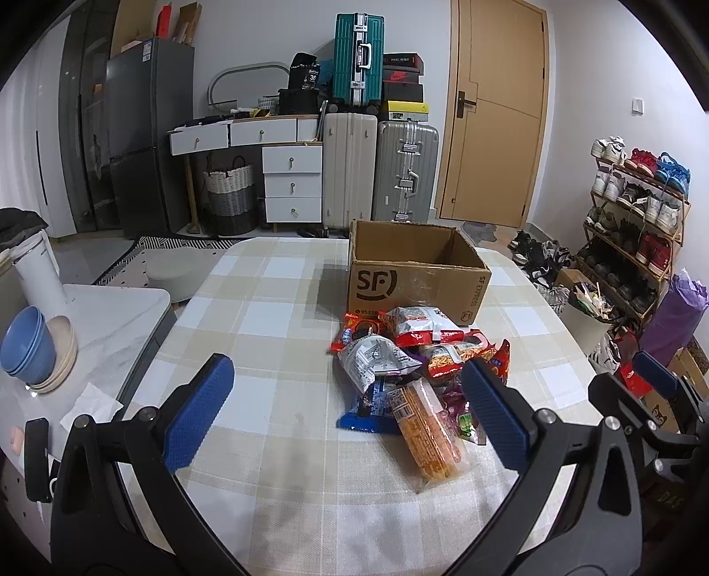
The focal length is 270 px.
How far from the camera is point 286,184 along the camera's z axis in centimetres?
172.0

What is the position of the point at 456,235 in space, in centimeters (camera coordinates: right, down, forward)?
(22.4, -9.3, 53.3)

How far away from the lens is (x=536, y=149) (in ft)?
6.73

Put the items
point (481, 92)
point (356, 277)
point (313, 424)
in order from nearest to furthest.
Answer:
point (313, 424) → point (356, 277) → point (481, 92)

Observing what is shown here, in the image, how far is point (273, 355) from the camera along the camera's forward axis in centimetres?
39.5

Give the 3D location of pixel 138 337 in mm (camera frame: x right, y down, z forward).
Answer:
(-510, 139, 509)

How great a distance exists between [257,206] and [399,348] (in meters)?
1.92

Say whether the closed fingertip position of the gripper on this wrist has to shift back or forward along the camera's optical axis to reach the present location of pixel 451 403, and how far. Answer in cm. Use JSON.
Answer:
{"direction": "forward", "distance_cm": 12.7}

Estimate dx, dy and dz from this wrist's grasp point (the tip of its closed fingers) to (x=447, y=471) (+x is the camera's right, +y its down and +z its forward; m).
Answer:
(0.098, 0.154, 0.077)

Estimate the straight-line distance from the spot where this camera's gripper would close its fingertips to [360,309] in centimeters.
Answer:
31.0

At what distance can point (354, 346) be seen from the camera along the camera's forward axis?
0.34 meters

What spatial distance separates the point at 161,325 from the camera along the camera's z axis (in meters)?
0.58

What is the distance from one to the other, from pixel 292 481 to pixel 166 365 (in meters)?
0.27

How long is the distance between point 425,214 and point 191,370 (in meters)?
1.71

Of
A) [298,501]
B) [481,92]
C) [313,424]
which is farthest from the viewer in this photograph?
[481,92]

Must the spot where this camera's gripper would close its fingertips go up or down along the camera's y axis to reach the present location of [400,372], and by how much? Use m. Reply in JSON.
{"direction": "down", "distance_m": 0.066}

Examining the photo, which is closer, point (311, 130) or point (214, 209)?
point (311, 130)

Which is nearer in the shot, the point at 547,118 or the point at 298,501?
the point at 298,501

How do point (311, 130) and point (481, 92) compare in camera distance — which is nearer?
point (311, 130)

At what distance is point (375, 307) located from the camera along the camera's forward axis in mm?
435

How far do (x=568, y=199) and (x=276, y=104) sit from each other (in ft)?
8.59

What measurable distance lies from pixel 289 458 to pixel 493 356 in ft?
0.90

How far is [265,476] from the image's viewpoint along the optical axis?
229mm

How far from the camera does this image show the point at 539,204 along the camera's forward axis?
234.8cm

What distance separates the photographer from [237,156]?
172.1 cm

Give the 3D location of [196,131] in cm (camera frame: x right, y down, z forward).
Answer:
(-105.1, -102.6, 146.9)

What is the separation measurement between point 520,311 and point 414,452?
37.8cm
